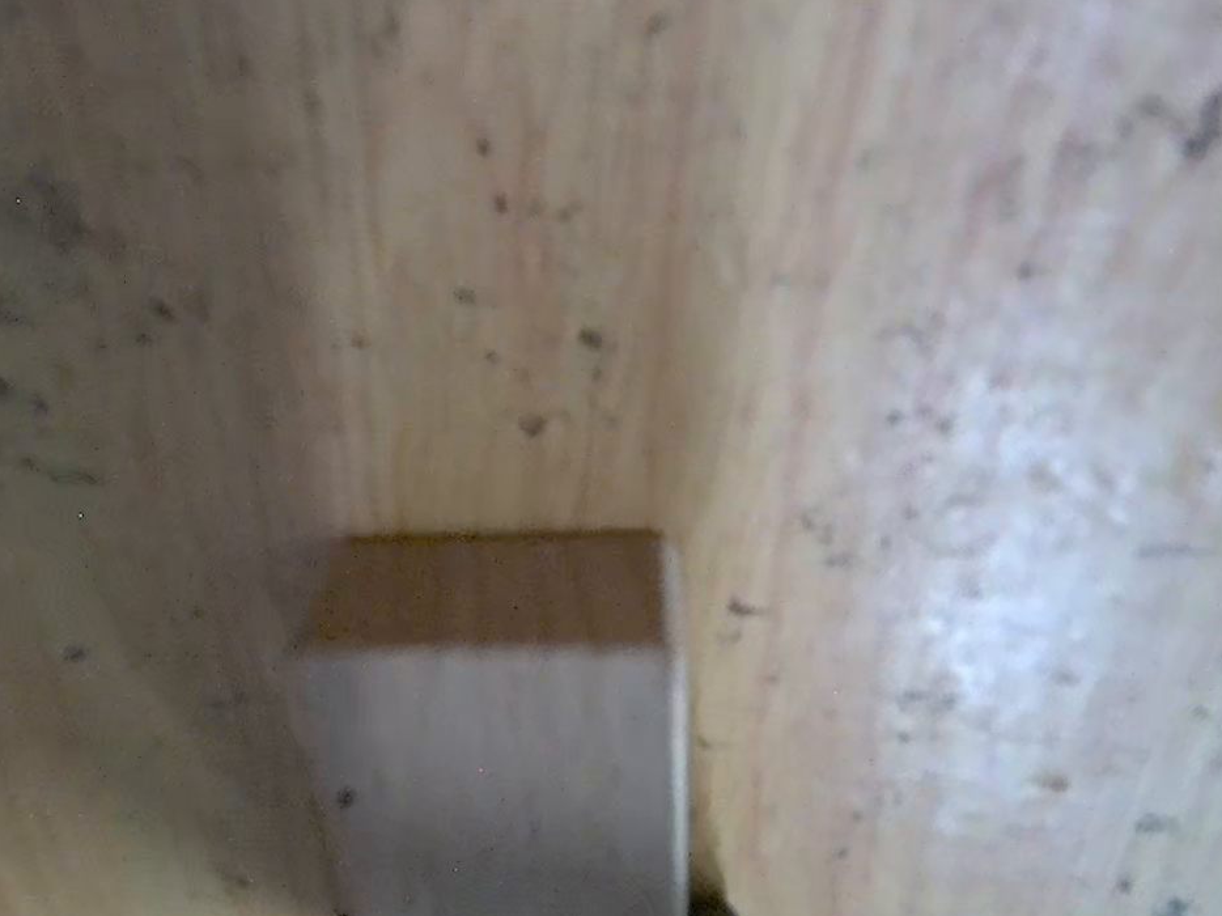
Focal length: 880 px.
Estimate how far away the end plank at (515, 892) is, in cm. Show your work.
Actual size: about 2.9 cm
Edges: (343, 897), (687, 889)
Apparent size = sqrt((687 - 343)^2 + (897 - 889)^2) = 344 px
Depth = focal length * actual size / apparent size = 880 * 2.9 / 344 = 7.4 cm
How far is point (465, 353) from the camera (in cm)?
6.5
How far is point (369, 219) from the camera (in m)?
0.06
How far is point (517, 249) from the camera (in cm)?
6.1
